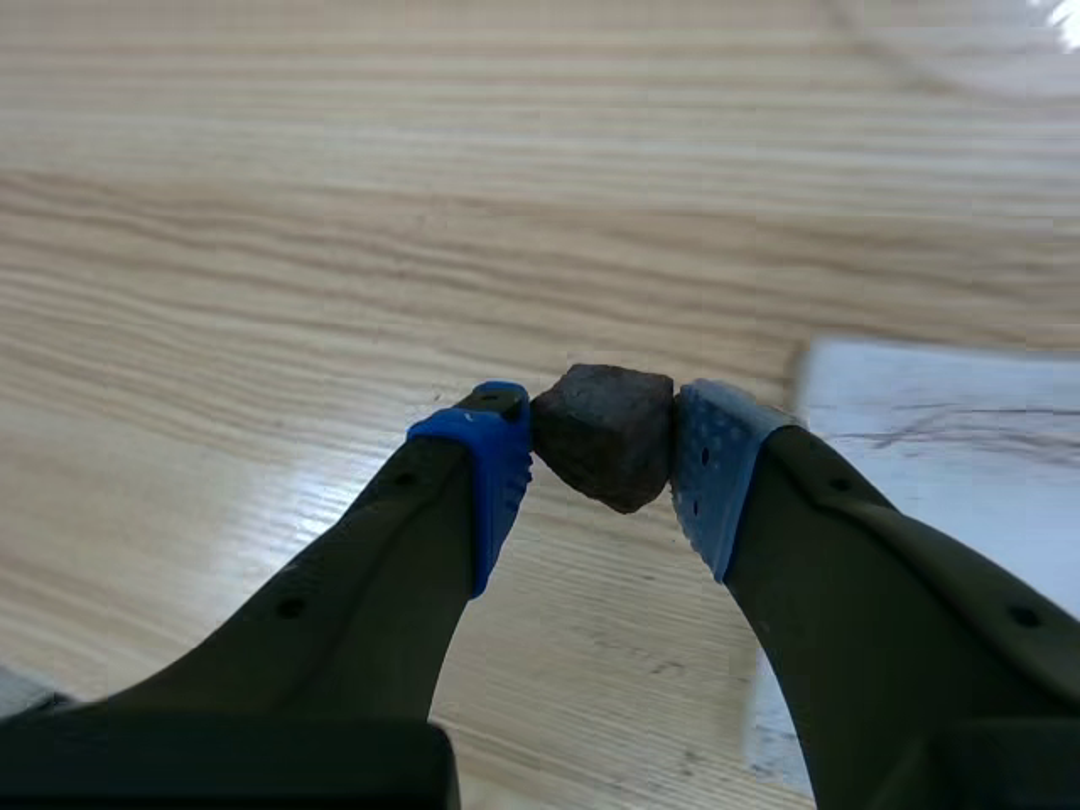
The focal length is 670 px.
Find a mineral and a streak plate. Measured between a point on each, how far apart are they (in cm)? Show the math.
Mineral: at (604, 431), depth ≈ 12.7 cm
Streak plate: at (947, 449), depth ≈ 12.1 cm
Gap in the image plane ≈ 6.2 cm
Depth gap = 12.7 - 12.1 = 0.6 cm
Straight-line distance = √(gap in the image plane² + depth gap²) = √(6.2² + 0.6²) = 6.2 cm
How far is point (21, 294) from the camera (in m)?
0.23
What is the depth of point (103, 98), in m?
0.20
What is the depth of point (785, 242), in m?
0.14
